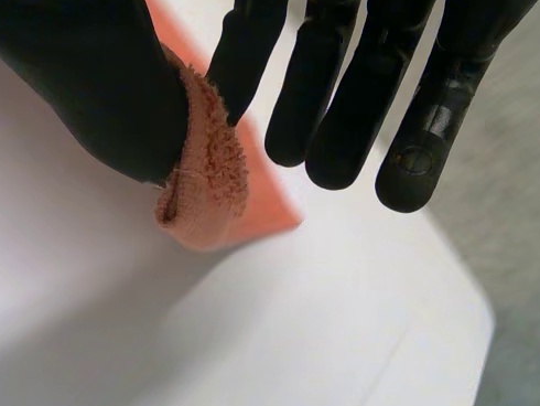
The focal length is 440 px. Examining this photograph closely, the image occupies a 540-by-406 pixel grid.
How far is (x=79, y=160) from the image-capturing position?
348 mm

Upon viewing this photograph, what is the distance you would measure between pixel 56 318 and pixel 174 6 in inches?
17.38

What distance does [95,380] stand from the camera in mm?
294

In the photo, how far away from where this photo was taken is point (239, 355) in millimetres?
371

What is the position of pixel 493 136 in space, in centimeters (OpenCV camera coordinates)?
(32.8, -9.8, 63.4)

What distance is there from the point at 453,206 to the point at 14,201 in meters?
0.612

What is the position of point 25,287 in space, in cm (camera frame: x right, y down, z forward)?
(-16.6, 5.7, 29.3)

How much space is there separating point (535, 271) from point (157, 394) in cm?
59.4

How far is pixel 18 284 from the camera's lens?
0.290m

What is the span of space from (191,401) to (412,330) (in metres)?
0.315

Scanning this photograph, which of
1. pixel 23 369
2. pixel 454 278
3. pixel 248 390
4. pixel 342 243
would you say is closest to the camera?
pixel 23 369

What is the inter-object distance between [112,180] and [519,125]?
0.555 metres

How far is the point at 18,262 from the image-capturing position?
0.297m

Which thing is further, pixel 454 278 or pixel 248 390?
pixel 454 278

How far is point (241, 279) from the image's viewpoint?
40.9 centimetres

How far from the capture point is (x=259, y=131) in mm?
534

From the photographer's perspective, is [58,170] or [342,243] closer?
[58,170]

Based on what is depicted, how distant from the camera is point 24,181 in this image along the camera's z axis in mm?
317

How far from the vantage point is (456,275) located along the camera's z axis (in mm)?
684

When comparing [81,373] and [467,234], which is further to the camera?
[467,234]

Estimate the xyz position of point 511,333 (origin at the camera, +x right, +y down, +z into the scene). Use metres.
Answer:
(0.391, 0.211, 0.700)

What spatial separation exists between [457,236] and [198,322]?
0.499 metres

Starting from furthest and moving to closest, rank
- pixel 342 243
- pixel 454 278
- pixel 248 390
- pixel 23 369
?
pixel 454 278, pixel 342 243, pixel 248 390, pixel 23 369
